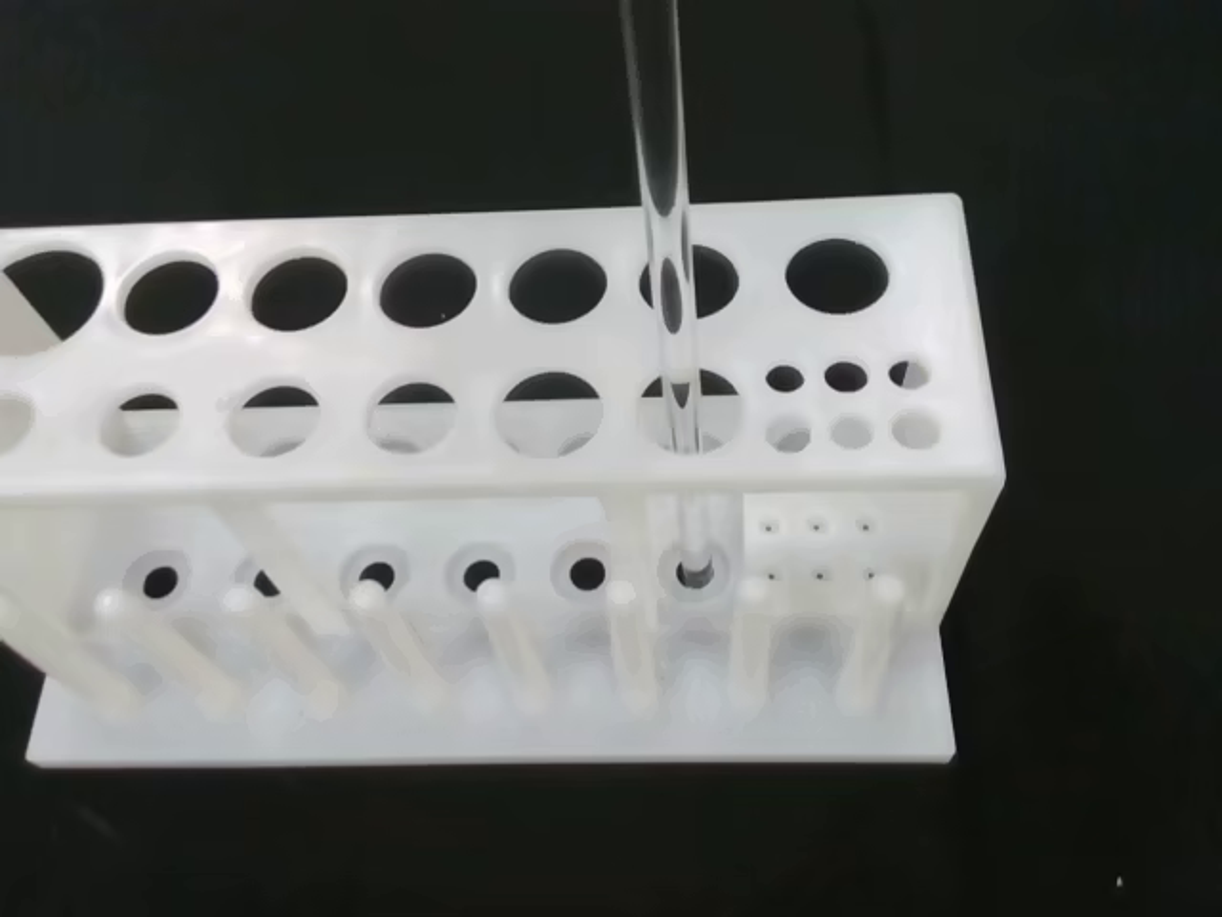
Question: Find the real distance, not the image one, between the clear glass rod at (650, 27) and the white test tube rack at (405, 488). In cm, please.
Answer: 10.4 cm

